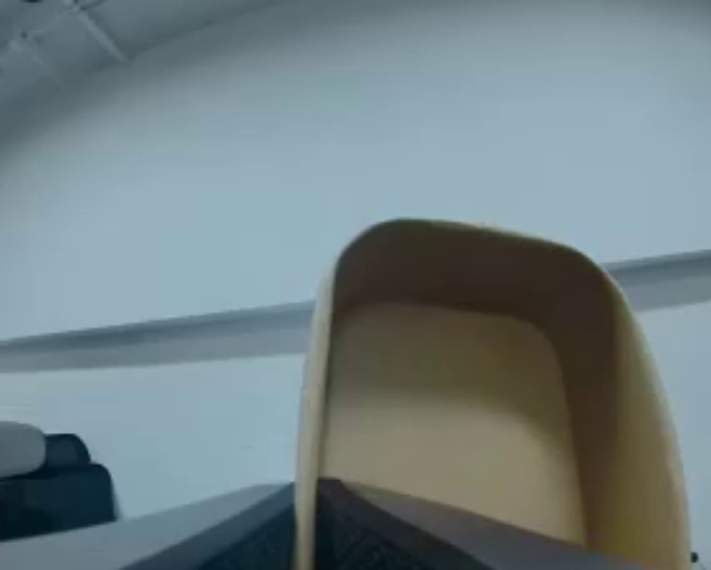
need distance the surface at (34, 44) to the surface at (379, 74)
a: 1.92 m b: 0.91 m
a
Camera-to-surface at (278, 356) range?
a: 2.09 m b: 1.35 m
b
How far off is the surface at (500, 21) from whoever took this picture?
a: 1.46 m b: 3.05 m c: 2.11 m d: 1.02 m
a
